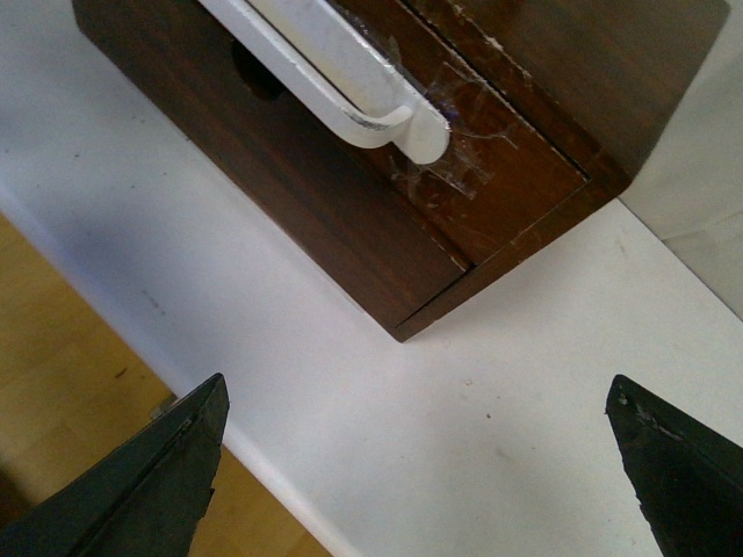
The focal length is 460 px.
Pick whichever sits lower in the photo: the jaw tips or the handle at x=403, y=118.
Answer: The jaw tips
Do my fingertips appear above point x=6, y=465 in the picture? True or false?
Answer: True
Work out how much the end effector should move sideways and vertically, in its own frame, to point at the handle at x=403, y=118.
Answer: Right by 0.6 cm / up by 3.0 cm
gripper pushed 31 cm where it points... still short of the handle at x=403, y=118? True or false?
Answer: False
